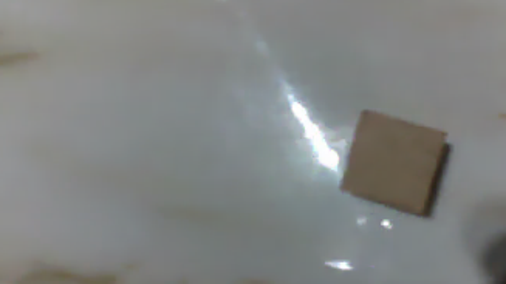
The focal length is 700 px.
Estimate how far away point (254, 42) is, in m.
0.27
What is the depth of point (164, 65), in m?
0.27
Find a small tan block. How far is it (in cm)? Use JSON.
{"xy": [398, 150], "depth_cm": 23.1}
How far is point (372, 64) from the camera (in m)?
0.26
